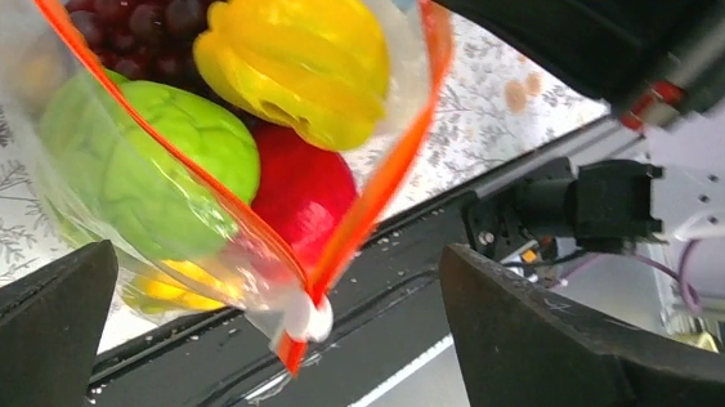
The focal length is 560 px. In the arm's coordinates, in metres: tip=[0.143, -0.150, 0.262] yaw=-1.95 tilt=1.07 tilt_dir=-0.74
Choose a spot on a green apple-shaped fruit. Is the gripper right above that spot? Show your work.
Green apple-shaped fruit: pixel (134, 189)
Going straight down, the gripper lands at: (203, 249)
Error right in the picture ≈ -0.020 m
Error up in the picture ≈ 0.020 m
Picture right, in the arm's axes = (cos(yaw), sin(yaw)) = (cos(-1.95), sin(-1.95)) = (-0.370, -0.929)
Picture up, in the arm's axes = (-sin(yaw), cos(yaw)) = (0.929, -0.370)
Move = error right × picture right + error up × picture up = -0.020 × (-0.370, -0.929) + 0.020 × (0.929, -0.370) = (0.026, 0.011) m
Goal = tip + move = (0.143, -0.150) + (0.026, 0.011) = (0.169, -0.139) m
Length of the move = √(0.026² + 0.011²) = 0.028 m
Lined up (within 0.02 m)? 0.028 ≥ 0.02, so no
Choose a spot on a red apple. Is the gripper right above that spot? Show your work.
Red apple: pixel (305, 197)
Going straight down, the gripper lands at: (203, 249)
Error right in the picture ≈ 0.058 m
Error up in the picture ≈ 0.021 m
Picture right, in the arm's axes = (cos(yaw), sin(yaw)) = (cos(-1.95), sin(-1.95)) = (-0.370, -0.929)
Picture up, in the arm's axes = (-sin(yaw), cos(yaw)) = (0.929, -0.370)
Move = error right × picture right + error up × picture up = 0.058 × (-0.370, -0.929) + 0.021 × (0.929, -0.370) = (-0.002, -0.062) m
Goal = tip + move = (0.143, -0.150) + (-0.002, -0.062) = (0.141, -0.212) m
Length of the move = √((-0.002)² + (-0.062)²) = 0.062 m
Lined up (within 0.02 m)? 0.062 ≥ 0.02, so no
